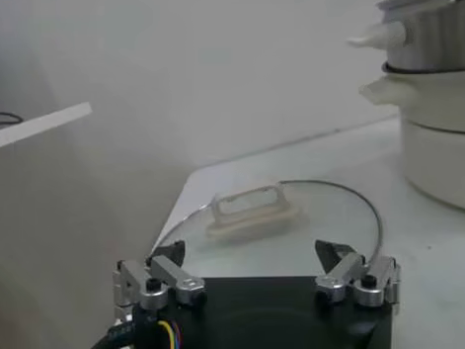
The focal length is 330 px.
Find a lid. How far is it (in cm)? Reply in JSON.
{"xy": [261, 250], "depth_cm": 38.1}
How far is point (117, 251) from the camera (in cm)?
84.9
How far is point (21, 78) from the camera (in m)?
0.700
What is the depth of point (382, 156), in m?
0.513
